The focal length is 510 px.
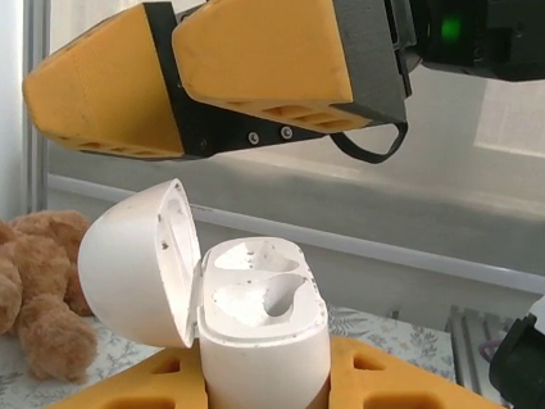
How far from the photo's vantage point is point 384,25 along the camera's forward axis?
5.25 inches

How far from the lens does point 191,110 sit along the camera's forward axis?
0.200m

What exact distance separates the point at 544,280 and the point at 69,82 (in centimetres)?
79.3

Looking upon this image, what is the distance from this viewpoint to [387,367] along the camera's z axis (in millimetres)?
78

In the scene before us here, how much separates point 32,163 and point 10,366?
45.1 centimetres

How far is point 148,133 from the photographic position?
0.589 ft

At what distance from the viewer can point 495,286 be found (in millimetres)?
800

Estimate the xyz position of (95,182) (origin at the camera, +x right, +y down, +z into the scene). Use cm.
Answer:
(-33.3, -4.1, 93.9)

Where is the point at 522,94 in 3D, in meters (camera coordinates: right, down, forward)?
(0.359, -0.159, 0.724)

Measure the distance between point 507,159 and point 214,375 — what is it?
77.3 centimetres

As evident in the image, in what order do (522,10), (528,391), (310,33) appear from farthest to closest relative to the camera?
(528,391), (522,10), (310,33)

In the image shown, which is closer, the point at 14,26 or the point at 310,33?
the point at 310,33

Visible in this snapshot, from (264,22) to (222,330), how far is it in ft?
0.221

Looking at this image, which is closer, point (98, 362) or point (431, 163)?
point (98, 362)

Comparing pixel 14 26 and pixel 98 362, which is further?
pixel 14 26

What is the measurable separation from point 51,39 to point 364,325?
2.321ft

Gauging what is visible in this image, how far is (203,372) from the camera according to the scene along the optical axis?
77 mm

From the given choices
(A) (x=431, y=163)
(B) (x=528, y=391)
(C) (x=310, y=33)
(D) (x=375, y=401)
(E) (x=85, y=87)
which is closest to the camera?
(D) (x=375, y=401)

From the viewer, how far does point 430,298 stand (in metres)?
0.829

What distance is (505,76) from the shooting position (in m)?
0.258

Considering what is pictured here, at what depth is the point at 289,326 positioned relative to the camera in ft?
0.240

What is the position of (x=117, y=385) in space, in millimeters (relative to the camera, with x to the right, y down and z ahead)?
(-23, 26, 74)

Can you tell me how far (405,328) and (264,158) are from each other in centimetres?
34.4
